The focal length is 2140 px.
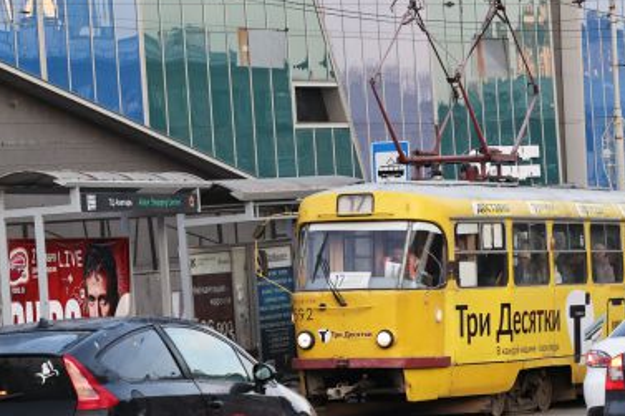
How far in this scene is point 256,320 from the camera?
106 ft

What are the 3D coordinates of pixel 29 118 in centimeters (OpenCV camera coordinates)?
(-662, -209, 5037)

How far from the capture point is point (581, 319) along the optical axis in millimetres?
30492

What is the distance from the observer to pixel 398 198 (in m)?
27.5

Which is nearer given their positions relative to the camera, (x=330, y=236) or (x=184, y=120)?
(x=330, y=236)

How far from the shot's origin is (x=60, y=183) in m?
25.5

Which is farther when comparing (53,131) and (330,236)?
(53,131)

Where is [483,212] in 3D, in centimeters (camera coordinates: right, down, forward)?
(226, 7, 2840)

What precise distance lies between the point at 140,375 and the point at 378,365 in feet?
44.4

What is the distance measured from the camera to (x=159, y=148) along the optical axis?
53251mm

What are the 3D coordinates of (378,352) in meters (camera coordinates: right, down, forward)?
(0.84, 1.82, 27.06)

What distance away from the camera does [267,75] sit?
56412mm

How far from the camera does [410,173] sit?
192 feet

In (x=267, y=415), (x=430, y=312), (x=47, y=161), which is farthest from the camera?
(x=47, y=161)

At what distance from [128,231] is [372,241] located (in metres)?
5.59

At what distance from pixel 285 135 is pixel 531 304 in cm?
2845

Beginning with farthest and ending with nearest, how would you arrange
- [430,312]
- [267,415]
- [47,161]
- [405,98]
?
[405,98] → [47,161] → [430,312] → [267,415]

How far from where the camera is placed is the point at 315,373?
2752 cm

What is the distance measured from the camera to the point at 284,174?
186 ft

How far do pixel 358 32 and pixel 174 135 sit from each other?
7.78 meters

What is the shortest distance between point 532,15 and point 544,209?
38.3 m

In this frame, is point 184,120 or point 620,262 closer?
point 620,262

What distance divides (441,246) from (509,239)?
5.42ft
